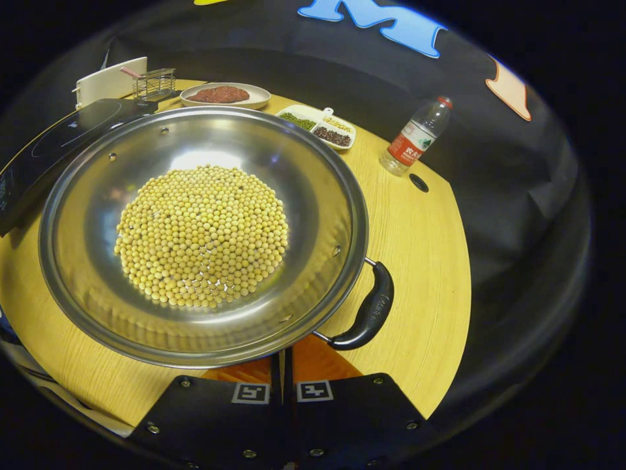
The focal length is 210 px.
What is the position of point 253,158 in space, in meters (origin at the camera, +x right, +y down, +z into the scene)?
(-0.060, -0.093, 0.203)

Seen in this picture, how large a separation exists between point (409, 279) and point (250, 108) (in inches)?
16.34

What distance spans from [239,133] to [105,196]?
0.16 meters

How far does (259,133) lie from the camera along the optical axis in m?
0.19

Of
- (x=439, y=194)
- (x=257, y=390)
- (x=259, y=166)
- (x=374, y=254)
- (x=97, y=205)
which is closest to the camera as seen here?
(x=257, y=390)

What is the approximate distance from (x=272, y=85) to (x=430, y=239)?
0.55m

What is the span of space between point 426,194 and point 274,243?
367 mm

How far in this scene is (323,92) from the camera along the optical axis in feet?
1.35

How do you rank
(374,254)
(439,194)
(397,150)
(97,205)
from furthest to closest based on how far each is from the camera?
(439,194) → (397,150) → (374,254) → (97,205)

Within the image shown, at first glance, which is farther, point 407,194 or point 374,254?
point 407,194

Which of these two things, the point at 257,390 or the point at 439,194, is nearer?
the point at 257,390

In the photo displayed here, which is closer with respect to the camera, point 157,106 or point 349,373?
point 349,373

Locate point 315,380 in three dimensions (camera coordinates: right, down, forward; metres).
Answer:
(0.005, 0.073, 0.072)

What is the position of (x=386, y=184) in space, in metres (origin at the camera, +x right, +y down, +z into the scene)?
(0.132, -0.100, 0.346)

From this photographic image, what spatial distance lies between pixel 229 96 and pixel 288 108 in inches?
5.22

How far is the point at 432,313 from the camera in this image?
0.23 metres

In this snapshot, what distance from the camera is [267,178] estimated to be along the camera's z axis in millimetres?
205

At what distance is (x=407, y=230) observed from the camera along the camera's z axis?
296mm

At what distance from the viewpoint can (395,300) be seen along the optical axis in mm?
219

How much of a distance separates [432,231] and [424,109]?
9.67 inches

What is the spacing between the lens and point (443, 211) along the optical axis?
38.4 cm

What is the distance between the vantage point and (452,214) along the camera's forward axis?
1.310ft

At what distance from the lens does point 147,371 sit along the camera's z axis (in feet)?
0.30
